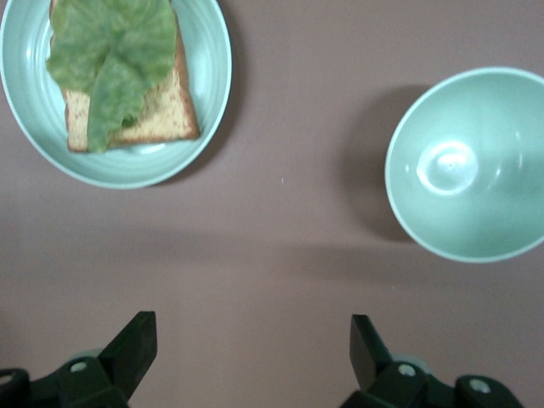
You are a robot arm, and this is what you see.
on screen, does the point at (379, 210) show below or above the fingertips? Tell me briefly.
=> The point at (379, 210) appears above the fingertips in the photo.
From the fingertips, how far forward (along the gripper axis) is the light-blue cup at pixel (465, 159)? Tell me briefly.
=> It's 118 mm.
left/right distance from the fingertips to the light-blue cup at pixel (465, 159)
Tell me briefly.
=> From here, 170 mm to the right.
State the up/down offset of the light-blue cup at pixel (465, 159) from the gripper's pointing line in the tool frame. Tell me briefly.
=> Should be 93 mm up.
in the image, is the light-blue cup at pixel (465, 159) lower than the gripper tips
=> No.
